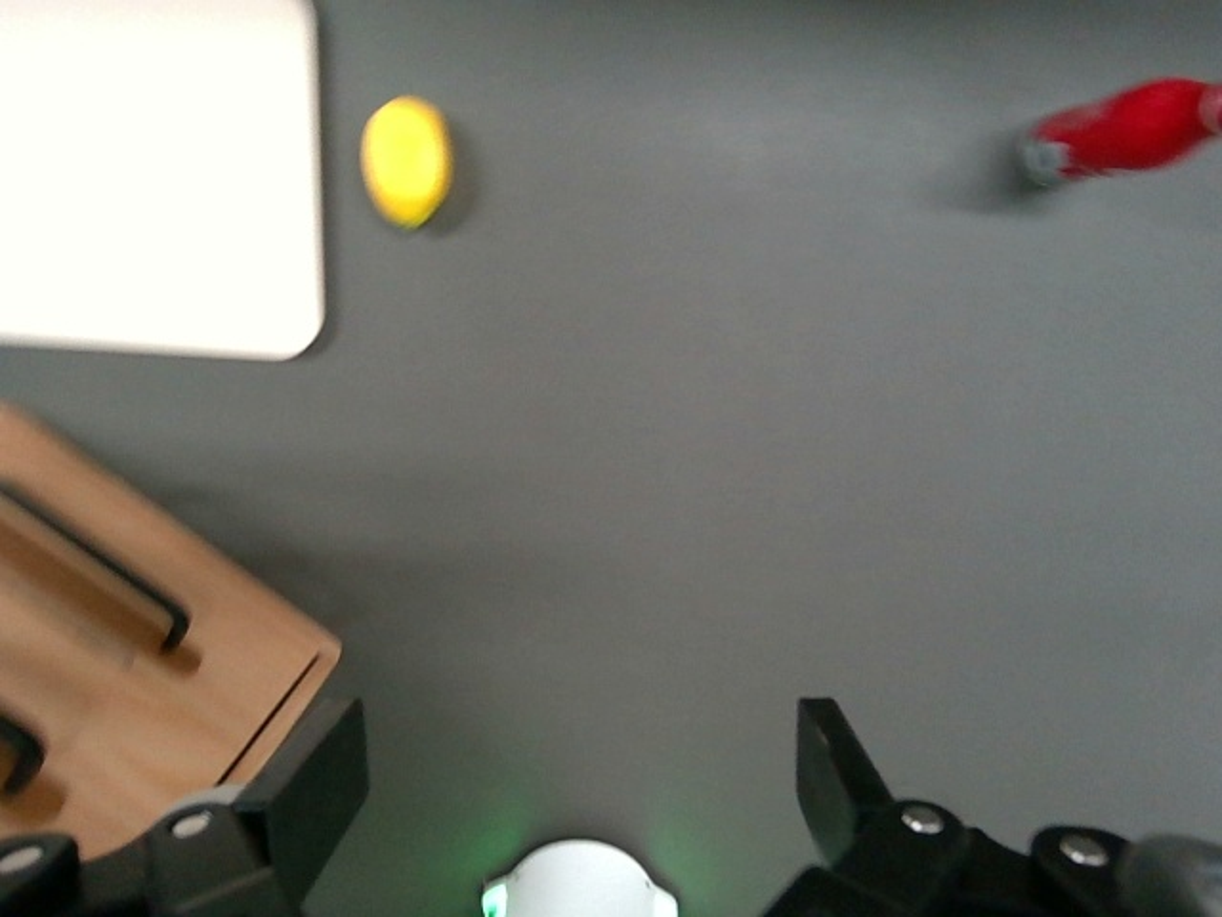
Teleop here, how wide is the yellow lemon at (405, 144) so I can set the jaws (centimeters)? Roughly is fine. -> approx. 6 centimeters
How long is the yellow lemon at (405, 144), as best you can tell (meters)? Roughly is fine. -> approx. 0.09 meters
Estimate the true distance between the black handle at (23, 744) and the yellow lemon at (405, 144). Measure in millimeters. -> approx. 413 millimeters
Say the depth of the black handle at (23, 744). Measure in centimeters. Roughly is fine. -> approx. 36 centimeters
